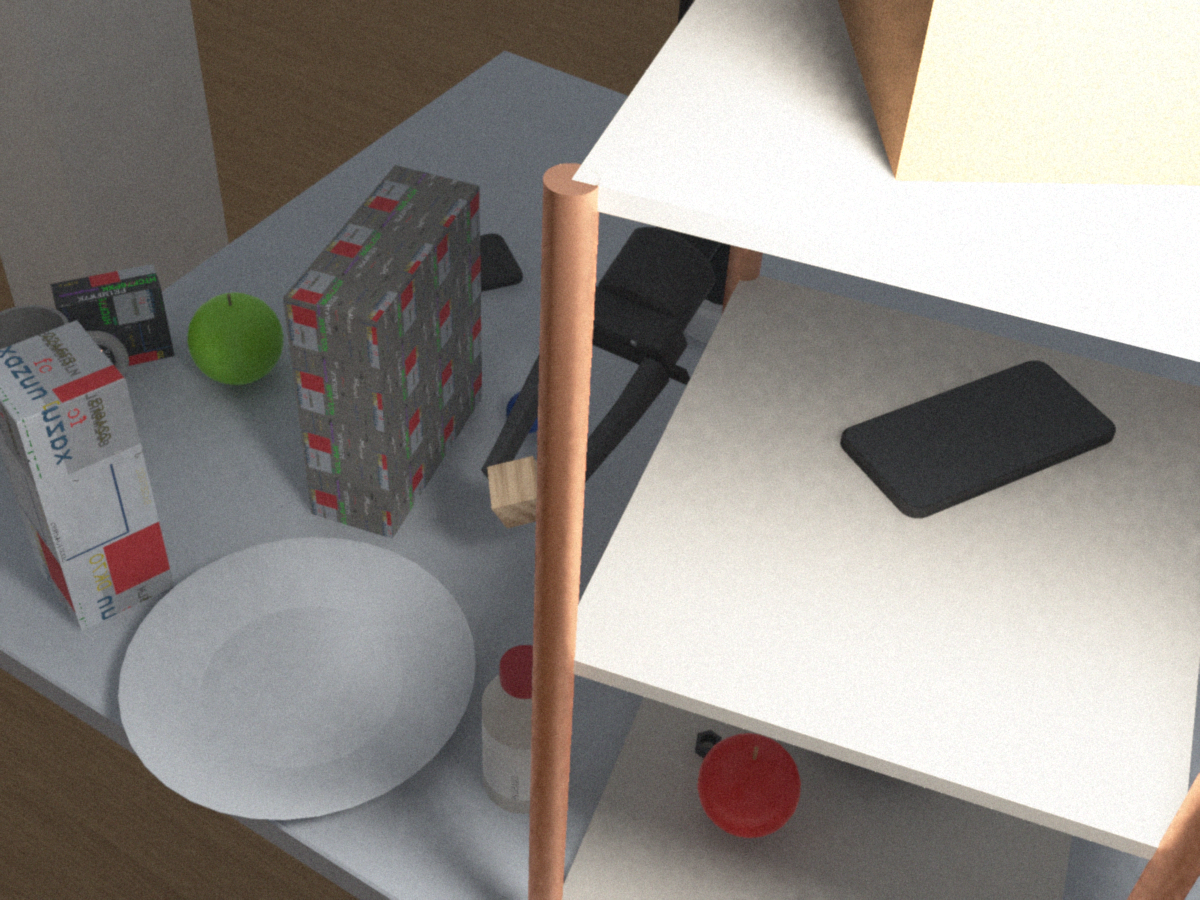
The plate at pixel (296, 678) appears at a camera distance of 99 cm.
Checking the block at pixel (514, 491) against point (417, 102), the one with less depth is the block at pixel (514, 491).
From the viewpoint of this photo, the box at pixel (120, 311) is 118 cm away.
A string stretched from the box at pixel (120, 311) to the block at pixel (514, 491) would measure 42 cm.
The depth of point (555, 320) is 54 cm.
